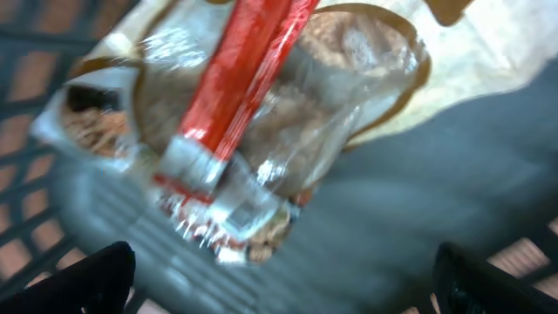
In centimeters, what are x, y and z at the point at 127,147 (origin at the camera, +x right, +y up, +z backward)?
(-8.6, 0.6, -15.9)

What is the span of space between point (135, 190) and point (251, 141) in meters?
0.110

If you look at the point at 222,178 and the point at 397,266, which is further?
the point at 397,266

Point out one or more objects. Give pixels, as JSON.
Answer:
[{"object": "clear red-striped snack packet", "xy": [244, 131]}]

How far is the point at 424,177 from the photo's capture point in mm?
174

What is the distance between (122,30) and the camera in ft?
0.478

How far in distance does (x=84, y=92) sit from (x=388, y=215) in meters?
0.193

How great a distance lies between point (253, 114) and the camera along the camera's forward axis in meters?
0.139

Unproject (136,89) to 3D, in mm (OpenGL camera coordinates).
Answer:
(-80, 38, -156)

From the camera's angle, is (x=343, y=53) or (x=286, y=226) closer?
(x=343, y=53)

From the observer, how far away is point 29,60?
12.1 cm

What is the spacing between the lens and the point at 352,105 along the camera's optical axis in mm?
146

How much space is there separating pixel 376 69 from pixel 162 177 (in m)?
0.126

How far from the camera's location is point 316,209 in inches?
7.56

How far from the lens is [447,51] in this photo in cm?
13.2

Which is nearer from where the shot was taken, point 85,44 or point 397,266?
point 85,44

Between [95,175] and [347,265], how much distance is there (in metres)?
0.193

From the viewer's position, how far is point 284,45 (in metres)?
0.127
